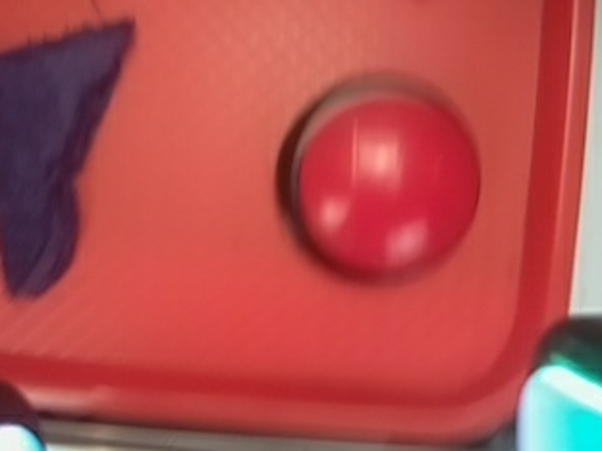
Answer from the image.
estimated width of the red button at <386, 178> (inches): 2.9
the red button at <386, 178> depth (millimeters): 251
